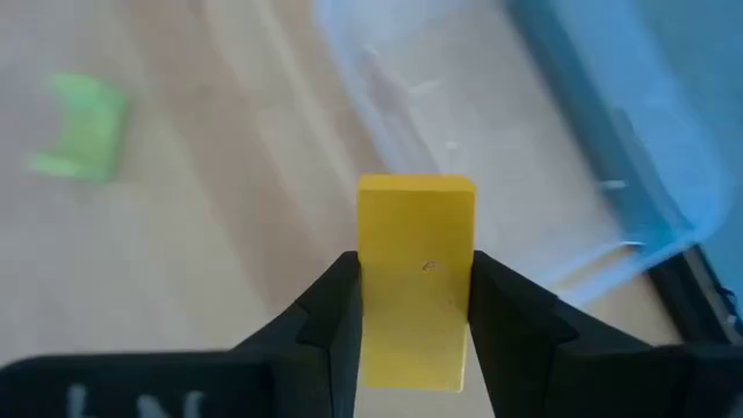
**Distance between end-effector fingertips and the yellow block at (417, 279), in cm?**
Looks like 1.2 centimeters.

